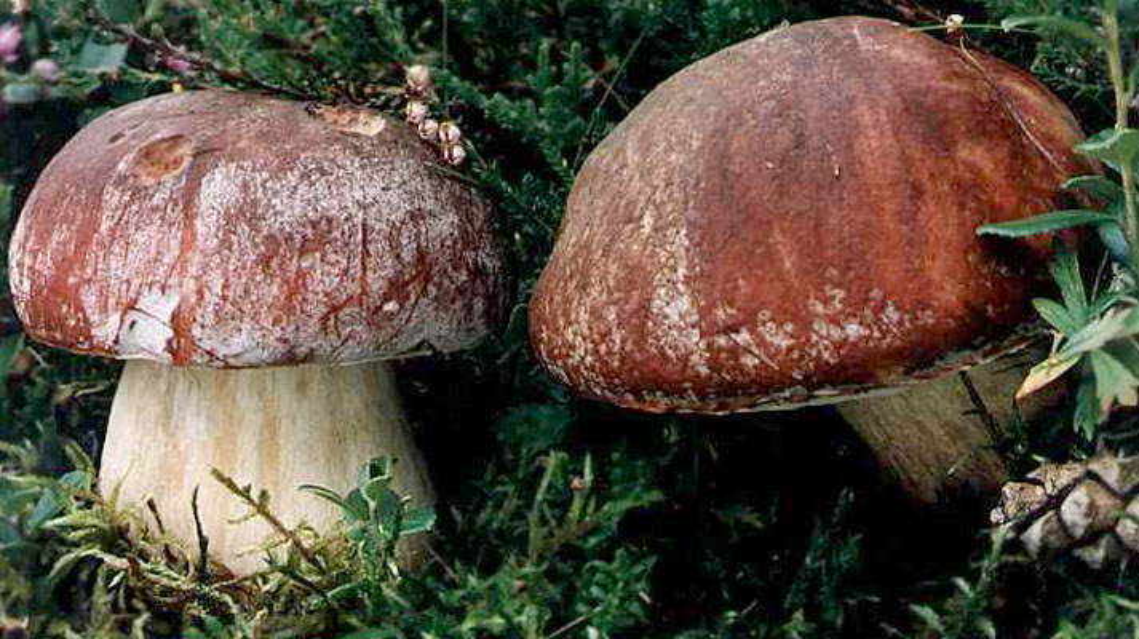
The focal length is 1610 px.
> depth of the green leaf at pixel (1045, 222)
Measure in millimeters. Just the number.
300
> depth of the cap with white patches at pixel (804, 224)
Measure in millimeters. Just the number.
308
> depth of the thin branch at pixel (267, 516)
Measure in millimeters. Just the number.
361
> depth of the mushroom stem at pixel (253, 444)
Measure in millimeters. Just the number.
385
